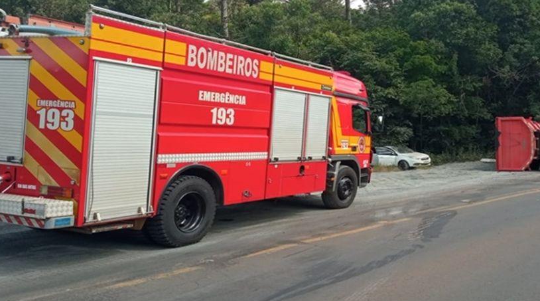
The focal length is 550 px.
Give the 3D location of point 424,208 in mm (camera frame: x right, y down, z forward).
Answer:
(3353, 1269, 11874)

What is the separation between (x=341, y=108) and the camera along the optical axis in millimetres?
11763

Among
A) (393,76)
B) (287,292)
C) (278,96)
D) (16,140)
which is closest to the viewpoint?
(287,292)

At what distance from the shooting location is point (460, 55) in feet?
102

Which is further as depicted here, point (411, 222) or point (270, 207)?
point (270, 207)

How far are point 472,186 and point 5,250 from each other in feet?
46.1

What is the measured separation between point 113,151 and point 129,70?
3.31 ft

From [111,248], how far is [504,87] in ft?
96.4

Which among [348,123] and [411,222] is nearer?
[411,222]

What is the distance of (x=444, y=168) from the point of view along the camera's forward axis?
2501 centimetres

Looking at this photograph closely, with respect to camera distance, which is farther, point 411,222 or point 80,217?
point 411,222

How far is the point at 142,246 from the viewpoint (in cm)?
783

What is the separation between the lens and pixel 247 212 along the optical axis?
36.2 feet

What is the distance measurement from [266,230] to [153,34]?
381 cm

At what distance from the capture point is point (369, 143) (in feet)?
42.3

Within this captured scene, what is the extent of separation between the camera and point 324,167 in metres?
11.1

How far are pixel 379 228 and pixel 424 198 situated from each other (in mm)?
4888

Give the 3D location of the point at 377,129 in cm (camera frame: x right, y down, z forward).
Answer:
(258, -49, 1316)

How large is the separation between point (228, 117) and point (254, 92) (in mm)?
765

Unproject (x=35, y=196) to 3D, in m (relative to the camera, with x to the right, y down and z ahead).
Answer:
(-2.80, 0.55, 6.70)

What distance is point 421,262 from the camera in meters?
7.10

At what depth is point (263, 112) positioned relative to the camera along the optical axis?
29.8ft

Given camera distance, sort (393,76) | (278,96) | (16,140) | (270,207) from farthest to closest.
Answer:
(393,76)
(270,207)
(278,96)
(16,140)
